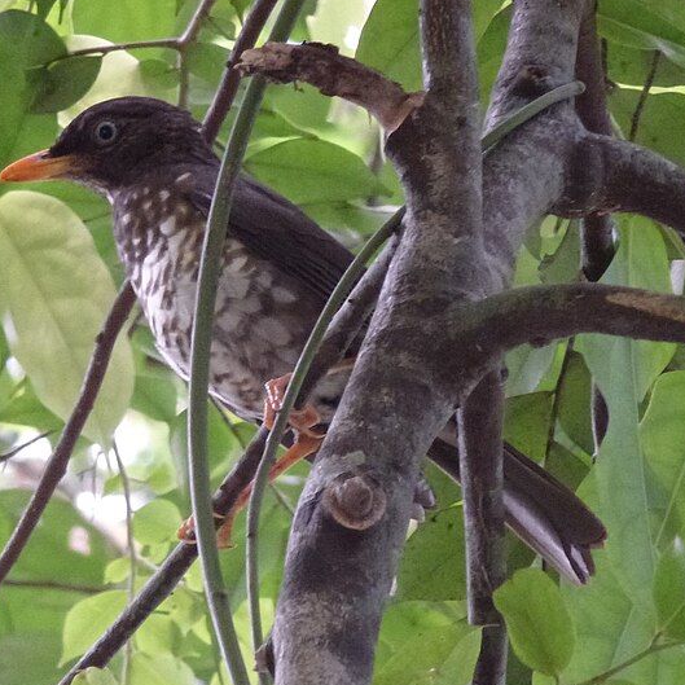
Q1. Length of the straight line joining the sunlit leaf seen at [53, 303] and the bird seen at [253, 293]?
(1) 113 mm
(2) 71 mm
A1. 1

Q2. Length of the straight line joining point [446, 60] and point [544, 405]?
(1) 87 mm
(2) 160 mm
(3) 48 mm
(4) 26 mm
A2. 2

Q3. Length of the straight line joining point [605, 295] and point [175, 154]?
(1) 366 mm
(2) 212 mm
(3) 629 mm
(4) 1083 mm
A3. 1

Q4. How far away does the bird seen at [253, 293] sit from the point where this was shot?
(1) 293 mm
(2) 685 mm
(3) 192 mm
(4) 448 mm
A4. 2

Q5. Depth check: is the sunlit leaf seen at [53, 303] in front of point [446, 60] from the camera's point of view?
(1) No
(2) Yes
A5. 1

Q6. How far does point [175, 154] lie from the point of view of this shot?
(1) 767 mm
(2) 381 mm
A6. 1

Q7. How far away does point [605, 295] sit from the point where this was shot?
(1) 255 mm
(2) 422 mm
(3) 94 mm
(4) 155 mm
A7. 2

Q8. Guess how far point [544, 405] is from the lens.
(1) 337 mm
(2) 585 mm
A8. 2

